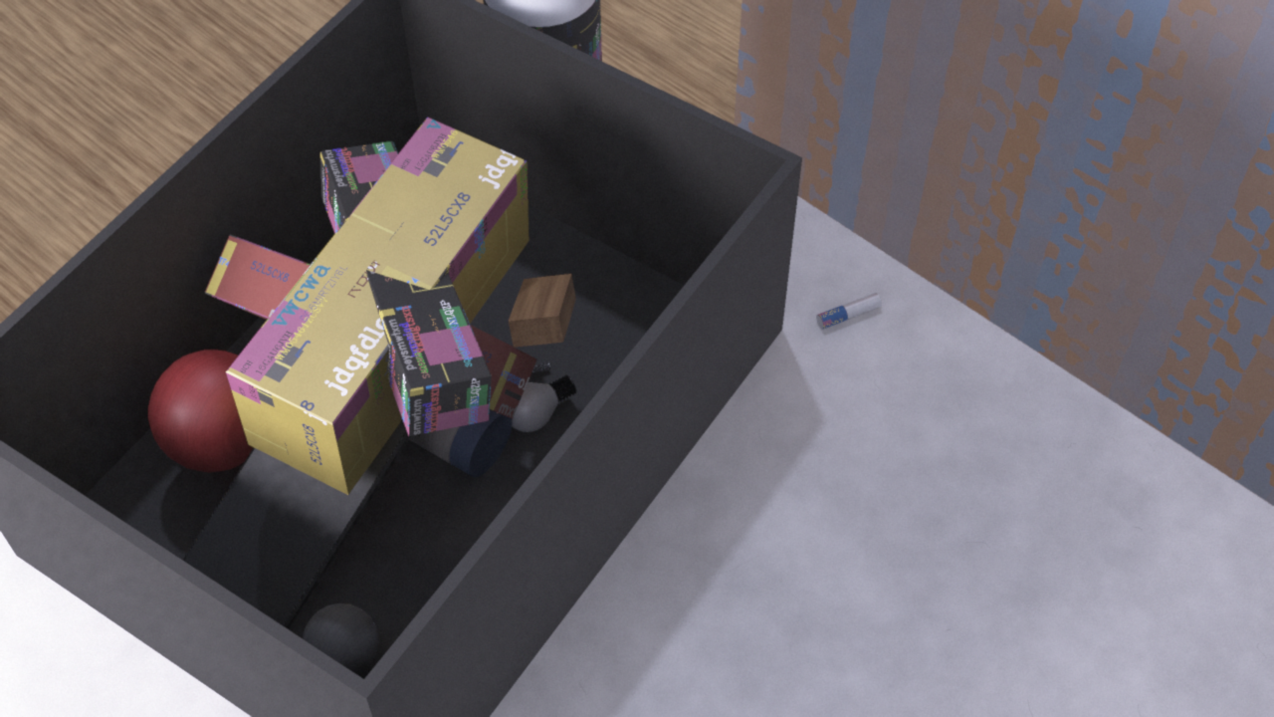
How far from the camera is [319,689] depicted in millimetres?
822

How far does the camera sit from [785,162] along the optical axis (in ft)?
3.184

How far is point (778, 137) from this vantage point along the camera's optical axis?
159.2 cm

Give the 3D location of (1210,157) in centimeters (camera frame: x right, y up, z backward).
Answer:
(42.0, 14.7, -123.2)

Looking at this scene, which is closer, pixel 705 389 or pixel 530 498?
pixel 530 498

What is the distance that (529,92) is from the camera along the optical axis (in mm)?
1073

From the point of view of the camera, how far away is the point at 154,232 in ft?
3.199

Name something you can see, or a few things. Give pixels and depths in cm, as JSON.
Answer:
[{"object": "block", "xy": [542, 311], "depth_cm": 97.3}, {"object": "bulb", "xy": [540, 403], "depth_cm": 104.4}]

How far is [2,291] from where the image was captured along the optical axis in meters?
2.156

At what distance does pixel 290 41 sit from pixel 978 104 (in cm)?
132.0

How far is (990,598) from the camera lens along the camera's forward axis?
3.280 feet

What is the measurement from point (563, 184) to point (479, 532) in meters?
0.249

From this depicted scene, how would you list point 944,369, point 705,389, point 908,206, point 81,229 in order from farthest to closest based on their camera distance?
point 81,229
point 908,206
point 944,369
point 705,389

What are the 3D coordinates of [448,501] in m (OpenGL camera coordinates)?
(-0.116, -0.088, -1.035)

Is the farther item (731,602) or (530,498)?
(731,602)

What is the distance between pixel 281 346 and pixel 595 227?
0.993 feet

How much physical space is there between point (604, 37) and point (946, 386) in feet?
4.695

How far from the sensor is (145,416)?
3.463ft
